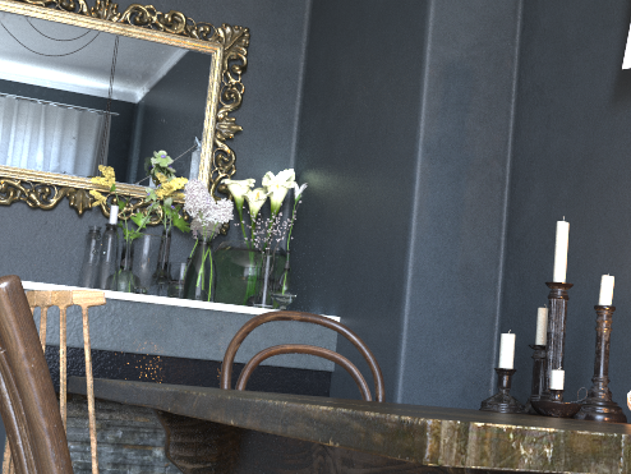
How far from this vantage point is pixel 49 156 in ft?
12.8

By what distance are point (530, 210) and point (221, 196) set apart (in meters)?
1.36

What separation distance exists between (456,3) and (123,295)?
129 centimetres

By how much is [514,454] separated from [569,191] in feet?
7.46

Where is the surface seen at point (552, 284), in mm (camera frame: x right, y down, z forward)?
(491, 98, 2318)

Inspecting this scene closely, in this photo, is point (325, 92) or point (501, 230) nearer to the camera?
point (501, 230)

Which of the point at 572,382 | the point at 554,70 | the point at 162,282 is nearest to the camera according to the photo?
the point at 572,382

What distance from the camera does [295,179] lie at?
4.19 metres

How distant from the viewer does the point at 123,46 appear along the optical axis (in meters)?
4.03

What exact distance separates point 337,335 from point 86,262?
0.91 metres

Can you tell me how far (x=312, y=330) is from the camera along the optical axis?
11.6 ft

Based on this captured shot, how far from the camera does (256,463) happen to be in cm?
188

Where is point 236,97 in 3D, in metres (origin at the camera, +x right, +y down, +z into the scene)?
(-0.28, -0.51, 4.15)

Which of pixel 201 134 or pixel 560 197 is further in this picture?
pixel 201 134

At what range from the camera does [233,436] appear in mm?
2026

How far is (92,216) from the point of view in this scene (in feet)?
13.0

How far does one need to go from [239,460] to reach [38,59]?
2.33 meters

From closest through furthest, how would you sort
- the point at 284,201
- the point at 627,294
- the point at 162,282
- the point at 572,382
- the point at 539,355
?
the point at 539,355, the point at 627,294, the point at 572,382, the point at 162,282, the point at 284,201

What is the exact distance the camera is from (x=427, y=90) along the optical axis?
10.5ft

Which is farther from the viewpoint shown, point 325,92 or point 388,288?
point 325,92

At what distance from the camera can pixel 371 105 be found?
357 centimetres

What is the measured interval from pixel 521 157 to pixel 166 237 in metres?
1.34

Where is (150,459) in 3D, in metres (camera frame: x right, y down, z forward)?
(-0.56, 0.75, 3.90)
